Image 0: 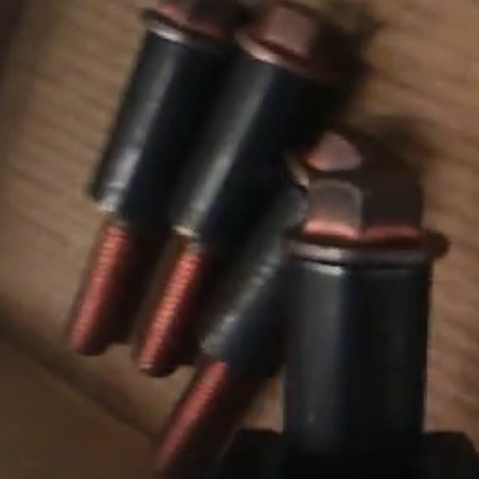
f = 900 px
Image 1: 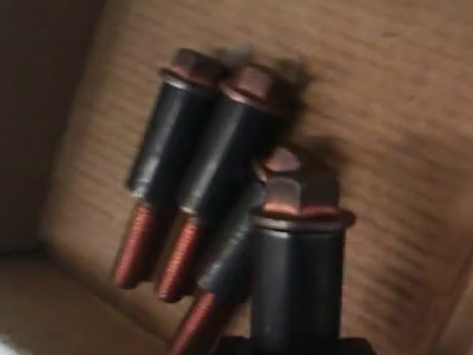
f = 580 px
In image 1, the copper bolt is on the left.
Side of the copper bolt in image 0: left.
